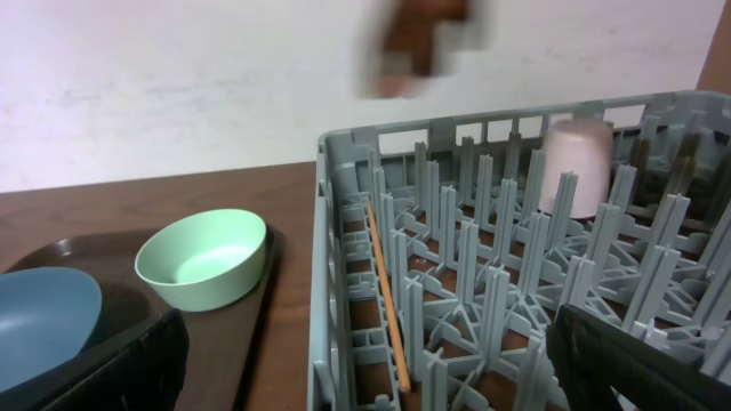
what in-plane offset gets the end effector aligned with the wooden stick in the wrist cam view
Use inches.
Slide 1.0 in to the right and 5.4 in down.

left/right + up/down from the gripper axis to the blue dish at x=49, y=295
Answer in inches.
The sideways and vertical offset from the gripper's axis to the blue dish at x=49, y=295 is 11.4 in to the left and 5.8 in down.

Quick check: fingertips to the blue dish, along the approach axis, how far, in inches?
The blue dish: 7.9 in.

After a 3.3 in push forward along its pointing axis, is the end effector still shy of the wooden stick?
yes

